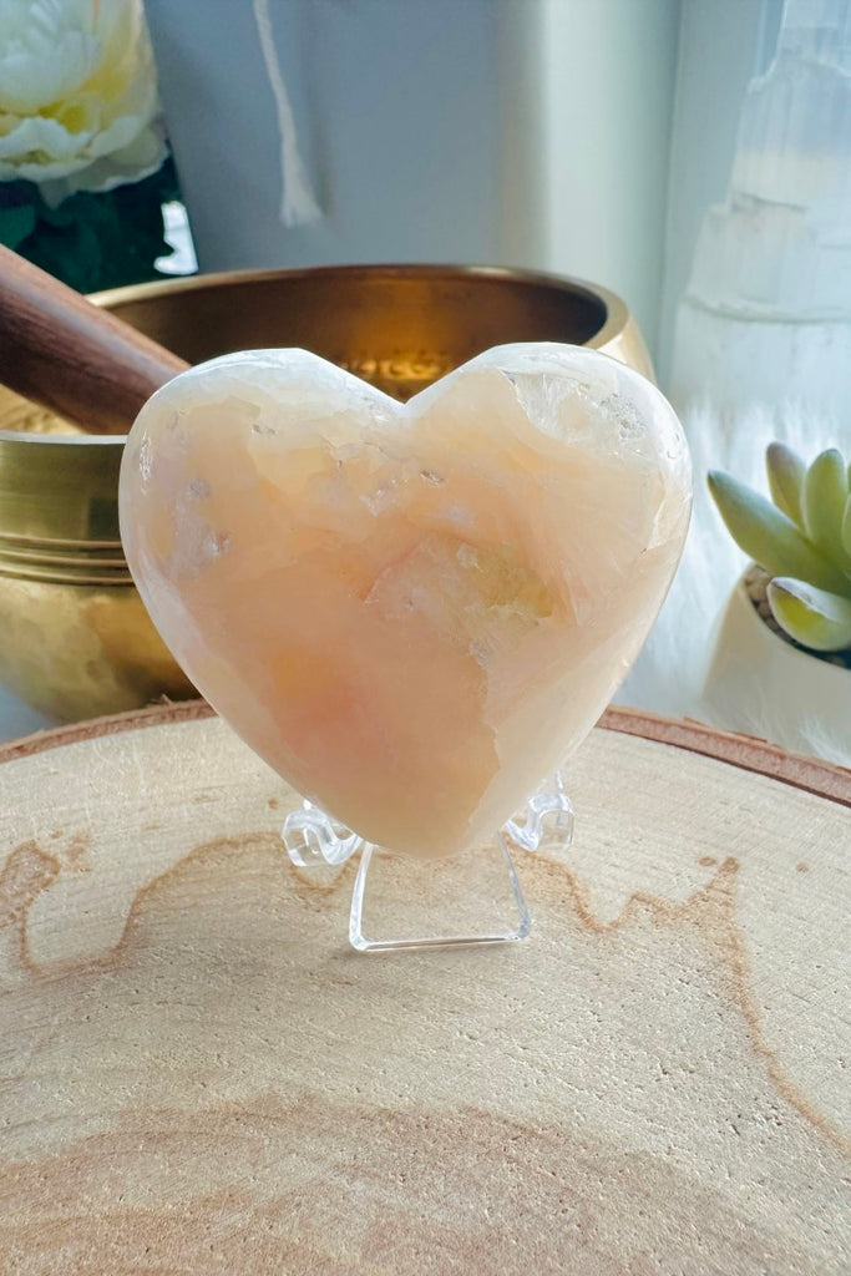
Depth of pixel column 298, row 16 from the viewer? Round it.
~46 cm.

Depth of the peach colored crystal heart at column 408, row 571 from the viewer? Round it.
~25 cm.

Depth of the green succulent leaf at column 786, row 480 from the viewer? Round it.
~36 cm.

Depth of the clear acrylic display stand from the viewer? Round it.
~30 cm.

Depth of pixel column 384, row 107 from the viewer? Round it.
~46 cm.

Depth of pixel column 370, row 723 from the viewer? Round it.
~26 cm.

Measure the straight-line distance from the peach colored crystal heart at column 408, row 571 to the green succulent leaf at column 786, row 480. Round it.
~13 cm.

Depth to pixel column 606, row 998, please. Round it.
~28 cm.

